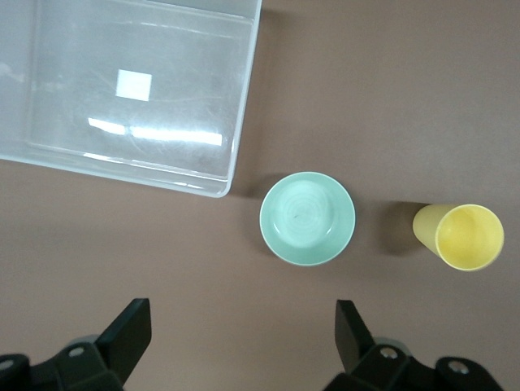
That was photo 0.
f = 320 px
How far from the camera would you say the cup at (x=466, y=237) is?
15.7 inches

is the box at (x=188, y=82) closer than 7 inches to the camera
No

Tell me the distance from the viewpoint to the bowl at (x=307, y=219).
17.4 inches

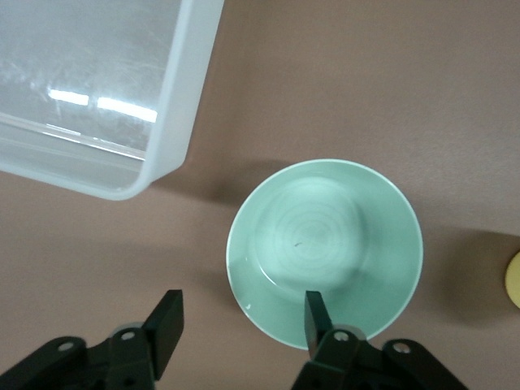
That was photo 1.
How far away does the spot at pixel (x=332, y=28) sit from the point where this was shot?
8.5 inches

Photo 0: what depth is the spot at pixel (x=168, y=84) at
16.7 inches

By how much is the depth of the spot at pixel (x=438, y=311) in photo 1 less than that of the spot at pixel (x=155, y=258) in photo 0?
8.2 inches

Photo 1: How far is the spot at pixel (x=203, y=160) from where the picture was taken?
8.8 inches

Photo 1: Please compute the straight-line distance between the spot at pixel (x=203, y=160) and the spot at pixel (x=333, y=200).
3.9 inches

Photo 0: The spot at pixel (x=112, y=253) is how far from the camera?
17.8 inches

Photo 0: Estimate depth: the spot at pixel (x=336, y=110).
16.7 inches

